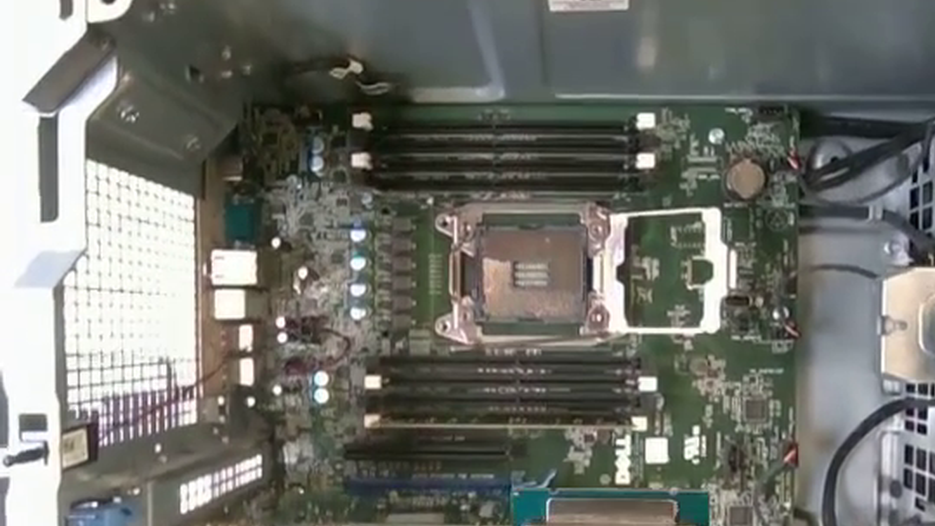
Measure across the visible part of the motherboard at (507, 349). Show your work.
True span ≈ 28.6 cm
Endpoints: (262, 360), (795, 338)
Apparent span = √((795 − 262)² + (360 − 338)²) = 533 px
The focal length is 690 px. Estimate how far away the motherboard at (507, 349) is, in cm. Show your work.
Depth = focal length × true span ÷ apparent span = 690 × 28.6 ÷ 533 = 37.0 cm
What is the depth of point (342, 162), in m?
0.369
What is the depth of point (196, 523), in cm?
30.1
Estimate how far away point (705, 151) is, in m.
0.367
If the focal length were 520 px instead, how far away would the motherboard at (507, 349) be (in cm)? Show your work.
Depth = focal length × true span ÷ apparent span = 520 × 28.6 ÷ 533 = 27.9 cm
